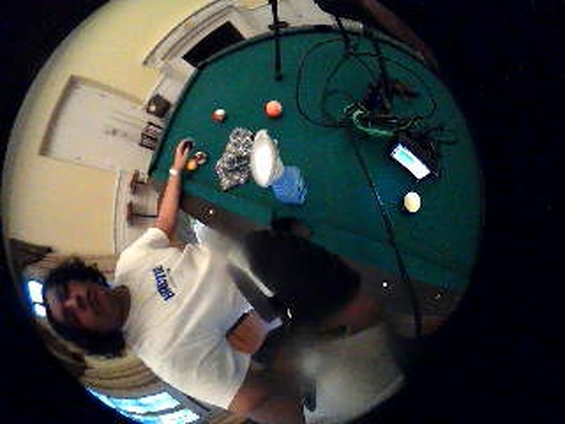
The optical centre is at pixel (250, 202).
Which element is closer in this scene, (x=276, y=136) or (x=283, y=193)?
(x=283, y=193)

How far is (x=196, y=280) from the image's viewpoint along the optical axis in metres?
0.427

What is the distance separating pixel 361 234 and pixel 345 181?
0.143 metres

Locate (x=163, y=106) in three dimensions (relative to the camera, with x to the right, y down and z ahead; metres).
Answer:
(-1.784, -1.969, 2.109)

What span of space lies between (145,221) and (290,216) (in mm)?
2853

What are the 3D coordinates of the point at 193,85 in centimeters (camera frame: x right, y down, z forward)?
(-51.5, -106.0, 92.5)

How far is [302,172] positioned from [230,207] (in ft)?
0.833

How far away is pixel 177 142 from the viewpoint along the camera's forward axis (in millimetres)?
831

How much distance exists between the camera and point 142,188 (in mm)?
2235

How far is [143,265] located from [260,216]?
17.03 inches

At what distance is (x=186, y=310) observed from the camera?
1.056ft

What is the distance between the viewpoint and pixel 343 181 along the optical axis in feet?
1.033

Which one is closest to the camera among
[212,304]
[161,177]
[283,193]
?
[283,193]

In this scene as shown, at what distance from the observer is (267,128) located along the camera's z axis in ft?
1.497

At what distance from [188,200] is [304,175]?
50.7 centimetres

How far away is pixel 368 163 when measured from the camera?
27.8 cm

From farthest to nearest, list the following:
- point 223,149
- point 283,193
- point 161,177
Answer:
point 161,177 > point 223,149 > point 283,193

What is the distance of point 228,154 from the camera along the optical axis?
0.446 metres

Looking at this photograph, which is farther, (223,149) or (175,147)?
(175,147)

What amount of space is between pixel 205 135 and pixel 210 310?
30.71 inches

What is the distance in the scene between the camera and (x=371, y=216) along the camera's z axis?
0.266m

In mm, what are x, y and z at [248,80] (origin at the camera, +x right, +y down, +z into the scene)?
(-12, -633, 552)

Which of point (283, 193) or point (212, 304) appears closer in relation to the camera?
point (283, 193)
